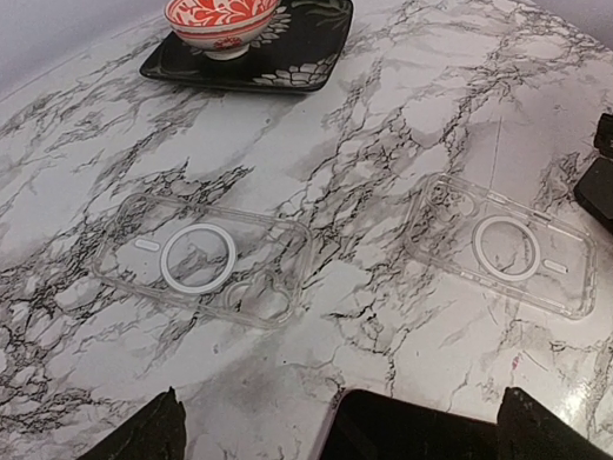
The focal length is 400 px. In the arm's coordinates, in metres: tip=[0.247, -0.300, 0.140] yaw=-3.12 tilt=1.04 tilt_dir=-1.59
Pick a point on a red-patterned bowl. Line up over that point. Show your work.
Red-patterned bowl: pixel (218, 15)
Where the gripper would land: (328, 437)
Error right in the picture ≈ -0.125 m
Error up in the picture ≈ 0.394 m
Picture right, in the arm's axes = (cos(yaw), sin(yaw)) = (cos(-3.12), sin(-3.12)) = (-1.000, -0.022)
Picture up, in the arm's axes = (-sin(yaw), cos(yaw)) = (0.022, -1.000)
Move = error right × picture right + error up × picture up = -0.125 × (-1.000, -0.022) + 0.394 × (0.022, -1.000) = (0.134, -0.391) m
Target = tip + move = (0.247, -0.300) + (0.134, -0.391) = (0.381, -0.691) m
Length of the move = √(0.134² + (-0.391)²) = 0.413 m
Lined up before moving (within 0.02 m)? 0.413 ≥ 0.02, so no
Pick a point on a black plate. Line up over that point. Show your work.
Black plate: pixel (294, 57)
Where the gripper would land: (328, 437)
Error right in the picture ≈ -0.036 m
Error up in the picture ≈ 0.341 m
Picture right, in the arm's axes = (cos(yaw), sin(yaw)) = (cos(-3.12), sin(-3.12)) = (-1.000, -0.022)
Picture up, in the arm's axes = (-sin(yaw), cos(yaw)) = (0.022, -1.000)
Move = error right × picture right + error up × picture up = -0.036 × (-1.000, -0.022) + 0.341 × (0.022, -1.000) = (0.044, -0.340) m
Target = tip + move = (0.247, -0.300) + (0.044, -0.340) = (0.291, -0.640) m
Length of the move = √(0.044² + (-0.340)²) = 0.343 m
Lined up before moving (within 0.02 m)? 0.343 ≥ 0.02, so no
